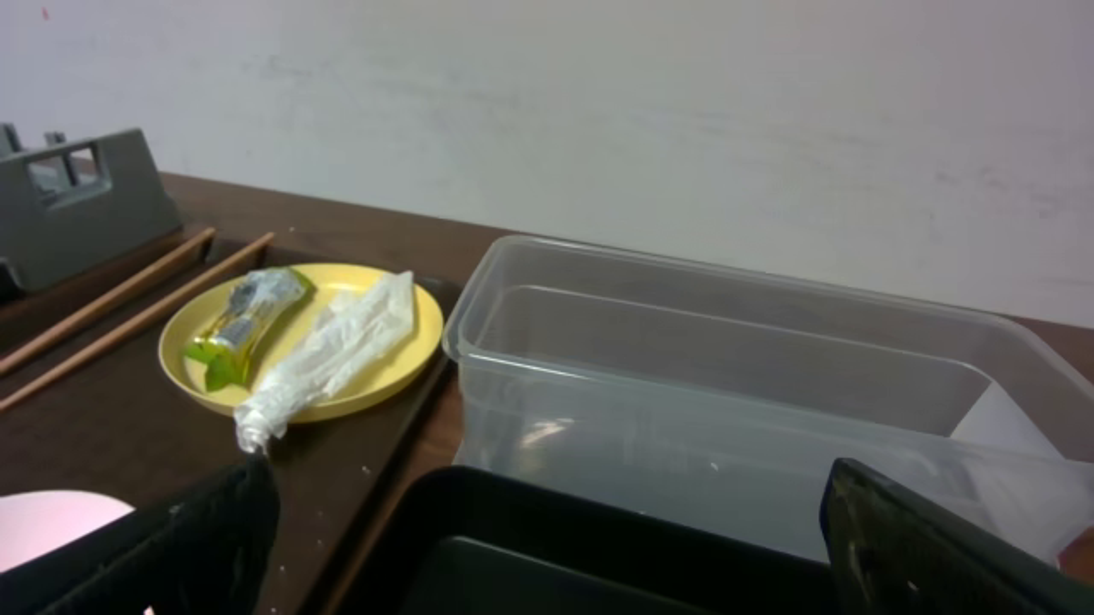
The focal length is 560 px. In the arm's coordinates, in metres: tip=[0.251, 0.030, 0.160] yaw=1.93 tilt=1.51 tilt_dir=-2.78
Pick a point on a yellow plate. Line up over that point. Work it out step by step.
Yellow plate: at (388, 376)
Going straight down, the gripper lands: below the picture
Gap right in the picture ~ -0.096 m
Gap up in the picture ~ 0.238 m
Picture right, in the arm's axes = (cos(yaw), sin(yaw)) = (cos(1.93), sin(1.93)) = (-0.352, 0.936)
Picture up, in the arm's axes = (-sin(yaw), cos(yaw)) = (-0.936, -0.352)
Move = gap right * picture right + gap up * picture up = -0.096 * (-0.352, 0.936) + 0.238 * (-0.936, -0.352) = (-0.189, -0.174) m
Goal = tip + move = (0.251, 0.030) + (-0.189, -0.174) = (0.062, -0.144) m
Distance to move = sqrt((-0.189)**2 + (-0.174)**2) = 0.257 m
Lined up to begin with (within 0.02 m)? 0.257 >= 0.02, so no
